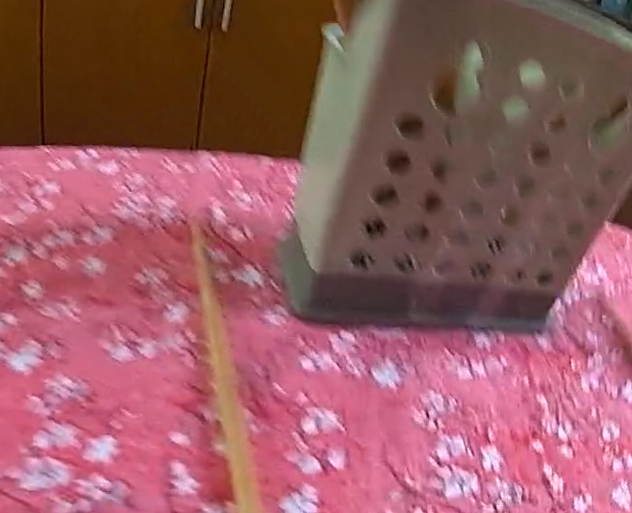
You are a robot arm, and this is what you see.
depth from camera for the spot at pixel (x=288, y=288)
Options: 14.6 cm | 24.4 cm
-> 24.4 cm
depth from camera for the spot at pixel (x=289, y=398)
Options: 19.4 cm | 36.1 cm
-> 19.4 cm
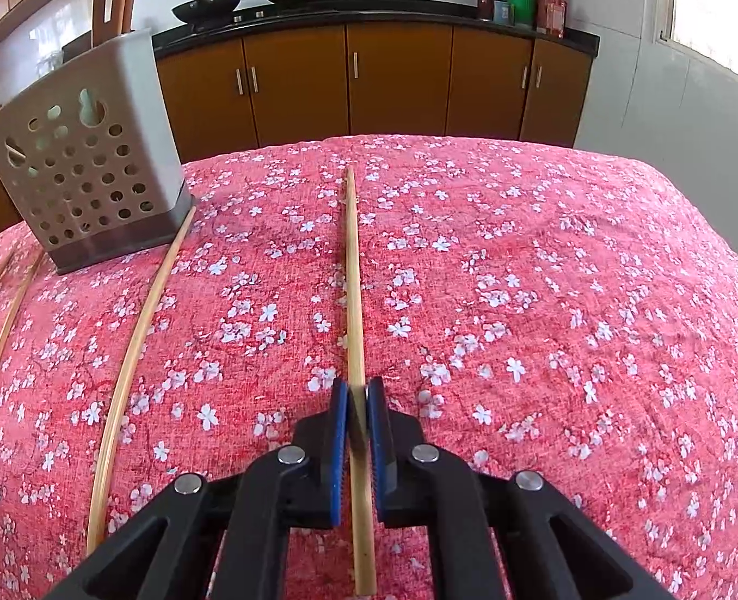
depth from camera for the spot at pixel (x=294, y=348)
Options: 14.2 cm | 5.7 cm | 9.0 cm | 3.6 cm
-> 14.2 cm
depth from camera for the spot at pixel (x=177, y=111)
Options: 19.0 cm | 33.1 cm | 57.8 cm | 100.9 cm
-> 100.9 cm
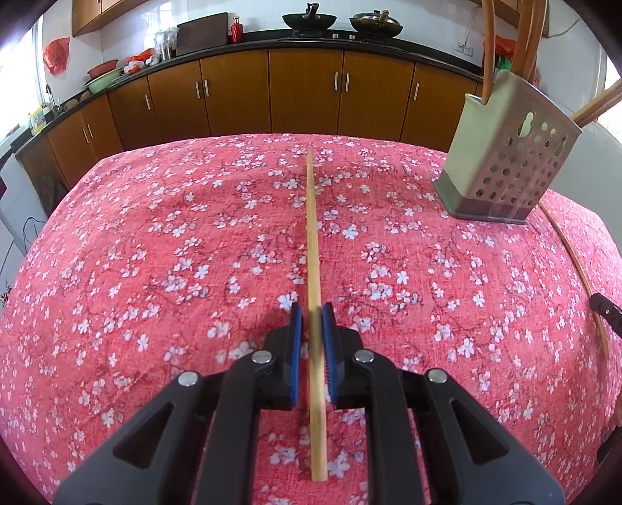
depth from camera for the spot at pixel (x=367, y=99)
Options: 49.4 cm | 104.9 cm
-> 104.9 cm
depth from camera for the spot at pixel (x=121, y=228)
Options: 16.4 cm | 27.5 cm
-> 16.4 cm
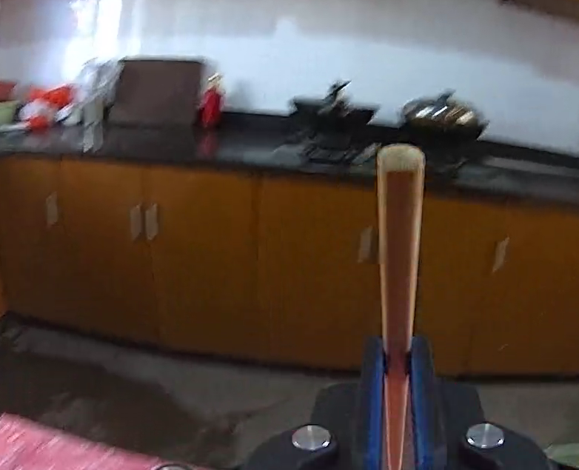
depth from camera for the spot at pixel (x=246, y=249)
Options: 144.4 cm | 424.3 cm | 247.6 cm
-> 144.4 cm
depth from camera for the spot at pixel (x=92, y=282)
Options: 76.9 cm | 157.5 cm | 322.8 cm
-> 157.5 cm
